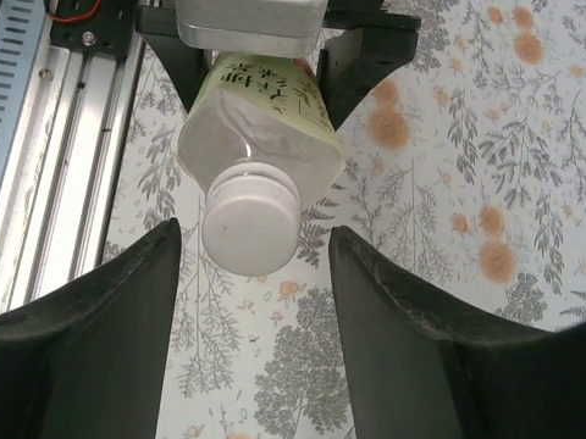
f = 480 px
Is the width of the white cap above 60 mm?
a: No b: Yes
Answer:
a
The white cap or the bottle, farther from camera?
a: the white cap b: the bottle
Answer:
b
